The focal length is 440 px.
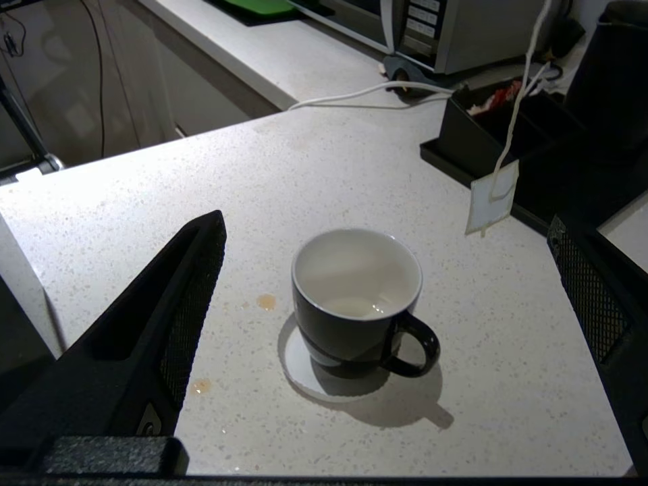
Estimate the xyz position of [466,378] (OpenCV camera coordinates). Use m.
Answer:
(0.119, 0.113, 0.357)

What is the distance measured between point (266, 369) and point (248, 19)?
33.87 inches

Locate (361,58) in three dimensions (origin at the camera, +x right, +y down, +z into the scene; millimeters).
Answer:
(74, -359, 854)

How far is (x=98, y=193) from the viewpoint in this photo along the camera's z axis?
51.3cm

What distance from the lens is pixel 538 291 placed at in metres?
0.427

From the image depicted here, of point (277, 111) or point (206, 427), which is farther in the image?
point (277, 111)

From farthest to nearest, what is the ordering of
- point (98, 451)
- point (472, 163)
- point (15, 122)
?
point (15, 122) > point (472, 163) > point (98, 451)

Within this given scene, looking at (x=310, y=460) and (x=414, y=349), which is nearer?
(x=310, y=460)

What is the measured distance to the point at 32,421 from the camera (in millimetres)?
68

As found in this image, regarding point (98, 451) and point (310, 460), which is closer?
point (98, 451)

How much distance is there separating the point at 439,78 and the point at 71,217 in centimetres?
59.8

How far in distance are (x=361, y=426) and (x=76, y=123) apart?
1.573 metres

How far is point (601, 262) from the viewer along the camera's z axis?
0.101 meters

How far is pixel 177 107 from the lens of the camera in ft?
3.993

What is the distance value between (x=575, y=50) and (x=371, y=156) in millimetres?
594

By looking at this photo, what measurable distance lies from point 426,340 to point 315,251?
10.2 cm

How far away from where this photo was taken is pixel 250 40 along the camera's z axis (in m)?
0.889

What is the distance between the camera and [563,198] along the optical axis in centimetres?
51.9

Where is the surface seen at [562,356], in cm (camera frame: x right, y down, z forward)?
(21.2, 10.1, 37.3)

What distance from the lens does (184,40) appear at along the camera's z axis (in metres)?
1.010

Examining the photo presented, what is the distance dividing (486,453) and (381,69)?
67.1 cm

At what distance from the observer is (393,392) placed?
1.138 ft

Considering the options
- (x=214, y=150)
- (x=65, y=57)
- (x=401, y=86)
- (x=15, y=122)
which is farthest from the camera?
(x=65, y=57)
